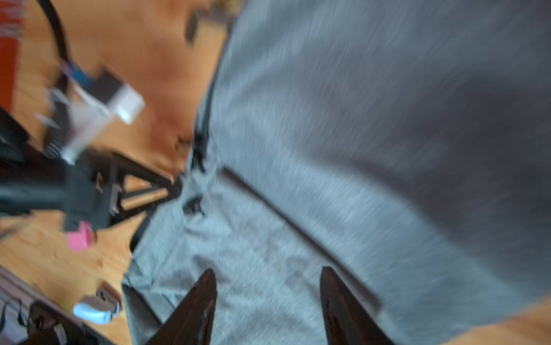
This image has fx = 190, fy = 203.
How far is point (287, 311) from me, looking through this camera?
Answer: Measured from the camera, point (287, 311) is 197 mm away.
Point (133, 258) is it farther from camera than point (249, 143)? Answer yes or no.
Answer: Yes.
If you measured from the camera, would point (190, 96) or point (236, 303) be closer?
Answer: In the comparison between point (190, 96) and point (236, 303), the closer to the camera is point (236, 303).
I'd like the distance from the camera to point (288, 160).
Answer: The camera is separated from point (288, 160) by 190 mm.
